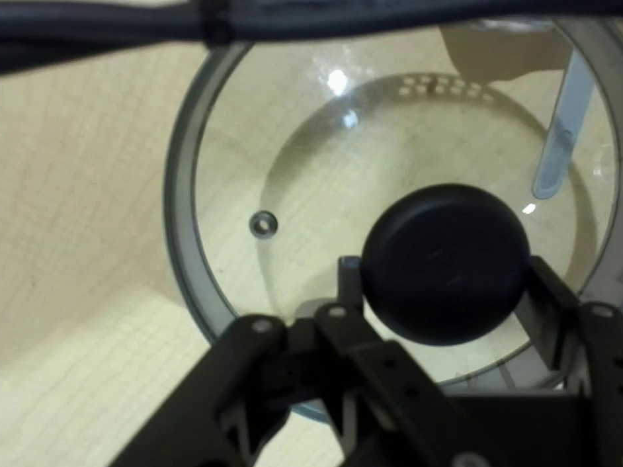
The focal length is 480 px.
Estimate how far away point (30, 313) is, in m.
0.300
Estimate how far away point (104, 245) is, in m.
0.292
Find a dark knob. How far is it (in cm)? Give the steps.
Position in the image: (447, 251)
Edge pixels: (375, 312), (517, 217)
Apparent size = √((517 - 375)² + (312 - 217)²) = 171 px
Real size ≈ 5.3 cm
Distance from the camera = focal length · real size / apparent size = 480 · 5.3 / 171 = 14.9 cm
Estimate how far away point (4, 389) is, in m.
0.313
